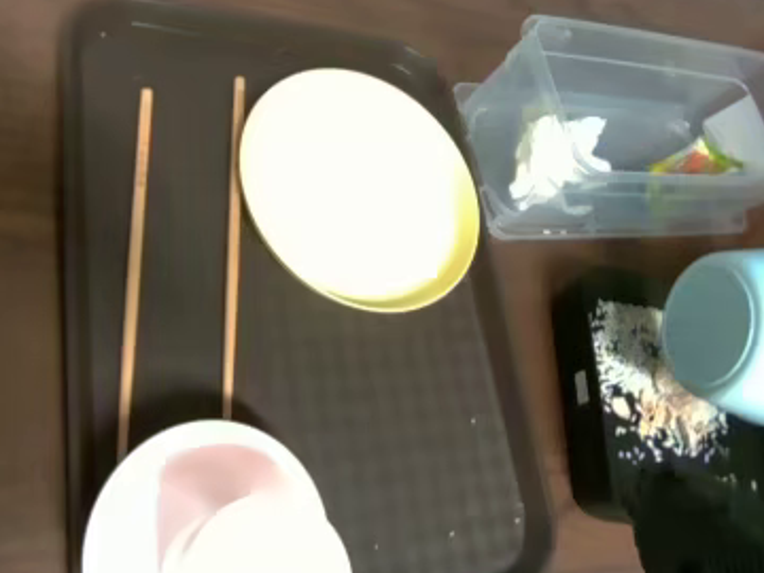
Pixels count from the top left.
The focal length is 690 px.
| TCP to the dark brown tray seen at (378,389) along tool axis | 11 inches. |
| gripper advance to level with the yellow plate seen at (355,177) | 16 inches. |
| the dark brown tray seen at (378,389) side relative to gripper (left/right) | Right. |
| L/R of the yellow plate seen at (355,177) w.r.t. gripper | Right. |
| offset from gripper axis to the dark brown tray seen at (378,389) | 2 inches to the right, 8 inches down. |
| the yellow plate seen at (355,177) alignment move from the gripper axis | 1 inch to the right, 4 inches down. |
